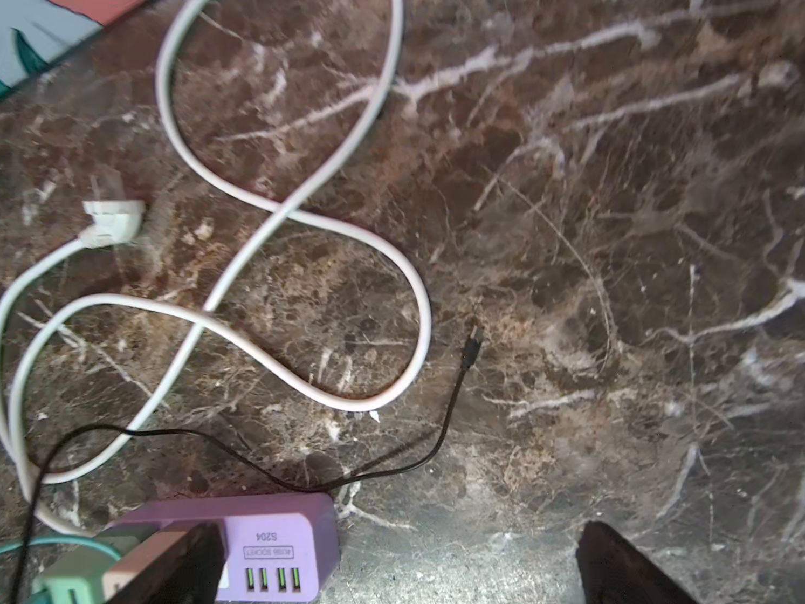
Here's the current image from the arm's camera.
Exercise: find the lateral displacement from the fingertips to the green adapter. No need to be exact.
The arm's lateral step to align the jaws with the green adapter is 18 cm left.
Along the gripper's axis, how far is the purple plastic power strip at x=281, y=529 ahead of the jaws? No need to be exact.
Depth-wise, along the approach, the purple plastic power strip lies in front of the fingers by 8 cm.
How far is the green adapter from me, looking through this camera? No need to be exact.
The camera is separated from the green adapter by 19 cm.
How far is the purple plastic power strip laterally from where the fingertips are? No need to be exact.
The arm's lateral step to align the jaws with the purple plastic power strip is 7 cm left.
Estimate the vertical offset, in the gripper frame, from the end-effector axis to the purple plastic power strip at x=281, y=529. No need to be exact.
The gripper's vertical error to the purple plastic power strip at x=281, y=529, expressed in its own frame, is 11 cm down.
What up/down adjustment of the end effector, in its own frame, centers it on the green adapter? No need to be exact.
The up/down move of the end effector in its own frame that lines it up with the green adapter is 11 cm down.
